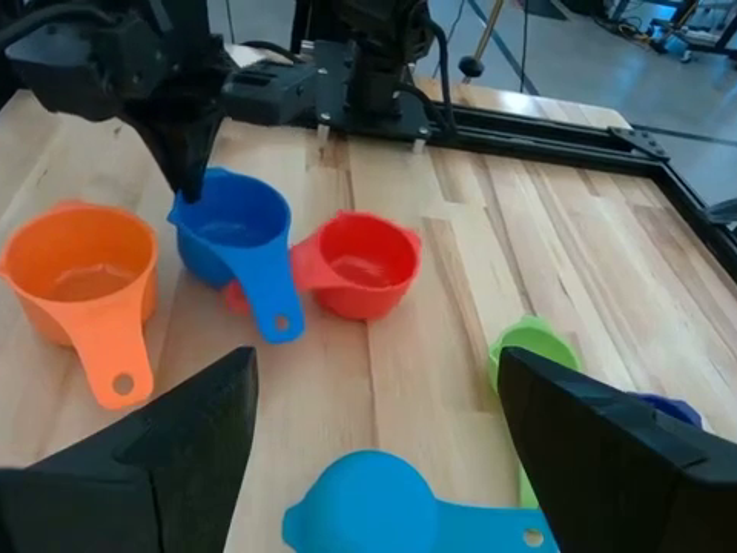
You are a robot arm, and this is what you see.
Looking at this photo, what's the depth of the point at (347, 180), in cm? 49.3
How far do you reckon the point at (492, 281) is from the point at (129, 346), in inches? 11.6
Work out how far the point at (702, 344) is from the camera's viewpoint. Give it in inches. 17.4
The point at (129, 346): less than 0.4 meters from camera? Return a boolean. true
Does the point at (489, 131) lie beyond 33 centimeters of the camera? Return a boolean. true
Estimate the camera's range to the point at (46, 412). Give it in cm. 27.0
